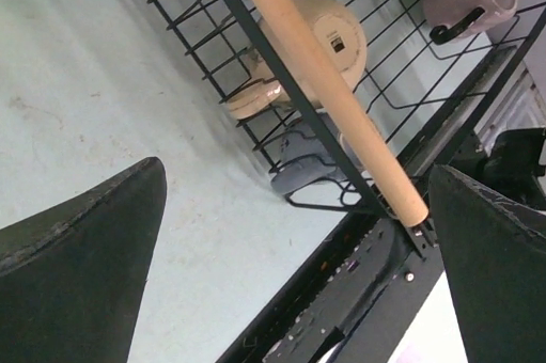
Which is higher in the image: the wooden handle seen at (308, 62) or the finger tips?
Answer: the wooden handle seen at (308, 62)
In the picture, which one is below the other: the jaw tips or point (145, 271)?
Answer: point (145, 271)
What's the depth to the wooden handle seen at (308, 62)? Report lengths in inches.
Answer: 10.1 inches
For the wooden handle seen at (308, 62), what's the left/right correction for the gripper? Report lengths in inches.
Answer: 0.3 inches right
